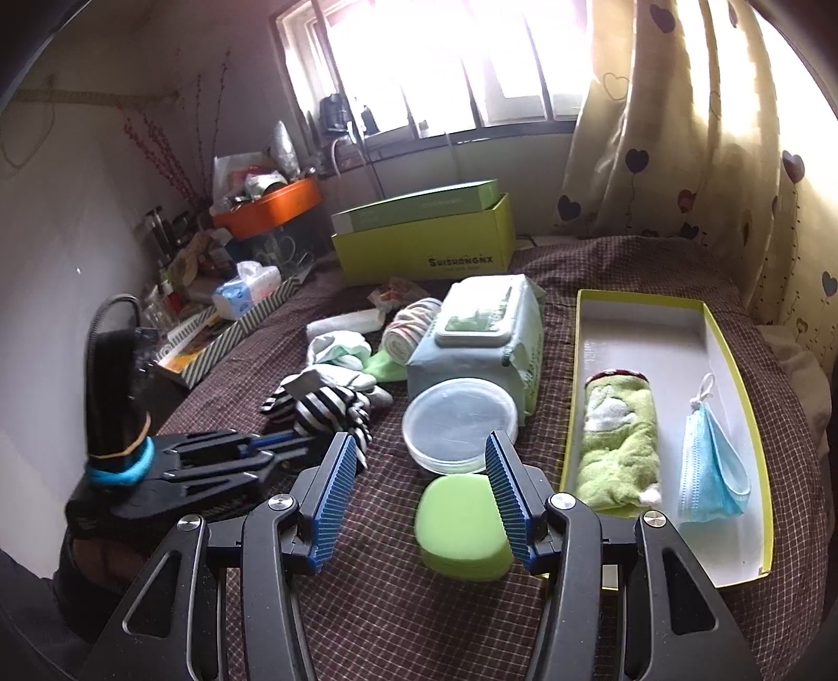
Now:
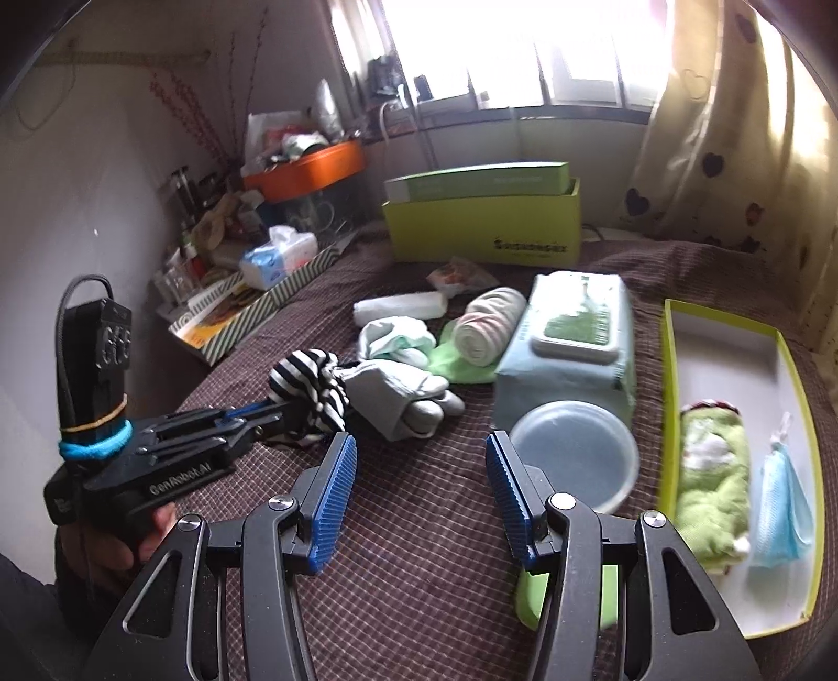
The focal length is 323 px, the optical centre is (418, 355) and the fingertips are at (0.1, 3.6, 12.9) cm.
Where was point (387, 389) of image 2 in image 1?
[323, 386]
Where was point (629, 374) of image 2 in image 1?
[524, 354]
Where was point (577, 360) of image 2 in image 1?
[472, 346]
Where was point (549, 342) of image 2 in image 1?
[448, 335]
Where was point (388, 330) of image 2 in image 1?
[330, 342]
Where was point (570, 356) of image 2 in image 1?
[466, 344]
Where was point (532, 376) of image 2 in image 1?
[434, 364]
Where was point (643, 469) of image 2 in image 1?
[551, 438]
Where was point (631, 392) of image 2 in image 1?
[525, 369]
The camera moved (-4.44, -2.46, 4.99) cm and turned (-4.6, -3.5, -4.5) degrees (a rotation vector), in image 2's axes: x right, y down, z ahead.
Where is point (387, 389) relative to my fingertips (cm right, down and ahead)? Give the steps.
Match in image 1: (323, 386)
Lens distortion: too large to triangulate
Depth ≈ 22.3 cm
Right of the camera = (x − centre x) × depth / focal length = (387 − 418) × 22.3 / 323 = -2.1 cm
Down from the camera = (y − centre y) × depth / focal length = (389 − 355) × 22.3 / 323 = 2.3 cm
From the fingertips = (right, down, depth) − fingertips = (-2.1, 2.3, 22.3) − (0.1, 3.6, 12.9) = (-2.2, -1.3, 9.4) cm
Between the fingers? no
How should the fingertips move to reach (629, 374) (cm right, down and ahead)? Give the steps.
Match in image 1: (524, 354)
Lens distortion: too large to triangulate
Depth ≈ 17.6 cm
Right of the camera ≈ 13.6 cm
Down from the camera ≈ 1.2 cm
From the fingertips = (right, down, depth) − fingertips = (13.6, 1.2, 17.6) − (0.1, 3.6, 12.9) = (13.5, -2.4, 4.7) cm
Between the fingers? no
